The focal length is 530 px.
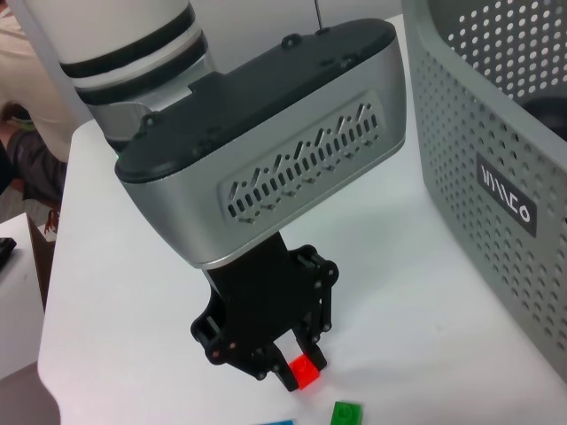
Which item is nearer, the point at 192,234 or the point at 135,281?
the point at 192,234

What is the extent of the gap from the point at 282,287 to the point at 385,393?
0.116 metres

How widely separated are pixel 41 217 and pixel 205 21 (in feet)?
4.470

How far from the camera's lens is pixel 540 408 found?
0.295 metres

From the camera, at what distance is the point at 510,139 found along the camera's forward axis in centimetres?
25.1

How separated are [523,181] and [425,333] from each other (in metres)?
0.131

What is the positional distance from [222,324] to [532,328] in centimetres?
17.6

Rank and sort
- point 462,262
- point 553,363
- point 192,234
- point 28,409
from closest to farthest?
point 192,234, point 553,363, point 462,262, point 28,409

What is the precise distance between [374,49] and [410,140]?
32.3 centimetres

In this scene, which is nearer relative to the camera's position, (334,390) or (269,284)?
(269,284)

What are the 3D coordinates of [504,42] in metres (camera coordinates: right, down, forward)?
(0.167, -0.134, 0.419)

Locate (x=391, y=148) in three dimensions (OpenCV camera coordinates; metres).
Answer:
(0.040, -0.026, 0.208)

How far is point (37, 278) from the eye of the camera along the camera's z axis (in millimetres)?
807

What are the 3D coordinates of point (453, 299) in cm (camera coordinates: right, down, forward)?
(10.9, 5.6, 35.9)

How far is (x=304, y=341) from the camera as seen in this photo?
31.3 cm

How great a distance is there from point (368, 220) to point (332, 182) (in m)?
0.238

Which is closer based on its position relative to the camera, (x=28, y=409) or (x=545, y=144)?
(x=545, y=144)

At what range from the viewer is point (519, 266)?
0.953 feet

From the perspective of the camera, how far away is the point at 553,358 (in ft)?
0.960

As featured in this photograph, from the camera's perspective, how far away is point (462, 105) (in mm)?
295

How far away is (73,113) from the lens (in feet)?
2.642

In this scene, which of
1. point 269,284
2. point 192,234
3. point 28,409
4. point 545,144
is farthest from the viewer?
point 28,409

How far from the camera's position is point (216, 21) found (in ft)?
2.358
